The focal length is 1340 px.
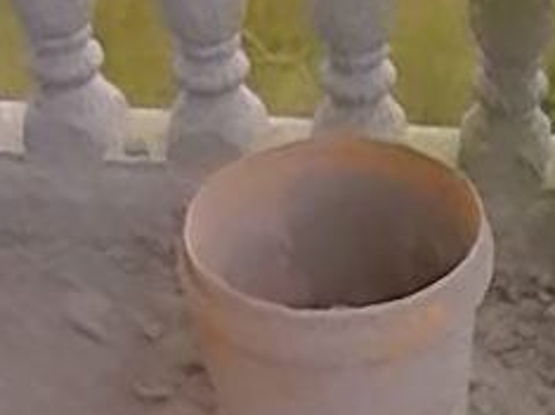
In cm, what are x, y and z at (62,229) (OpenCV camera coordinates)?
(-26.6, 2.9, 170.4)

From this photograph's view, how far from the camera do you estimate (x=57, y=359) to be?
1614 mm

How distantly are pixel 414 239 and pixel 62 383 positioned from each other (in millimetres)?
480

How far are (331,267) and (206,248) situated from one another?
15.9cm

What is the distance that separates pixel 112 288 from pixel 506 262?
1.671 feet

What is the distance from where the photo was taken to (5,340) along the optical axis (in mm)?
1646

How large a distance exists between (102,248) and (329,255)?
0.438 metres

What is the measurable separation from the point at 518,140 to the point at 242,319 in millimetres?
464

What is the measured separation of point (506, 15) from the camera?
1381mm

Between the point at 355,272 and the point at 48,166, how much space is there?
0.481 m

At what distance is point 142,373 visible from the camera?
1.541 metres

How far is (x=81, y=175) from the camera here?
66.21 inches

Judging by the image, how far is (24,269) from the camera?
171.1cm

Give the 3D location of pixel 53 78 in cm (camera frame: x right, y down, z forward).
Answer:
(-25.8, -14.8, 159.3)

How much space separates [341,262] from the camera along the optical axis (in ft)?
4.537

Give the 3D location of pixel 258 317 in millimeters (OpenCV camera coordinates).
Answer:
(-17, 98, 1192)

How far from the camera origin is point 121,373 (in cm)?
156.7

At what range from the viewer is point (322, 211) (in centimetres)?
131.0
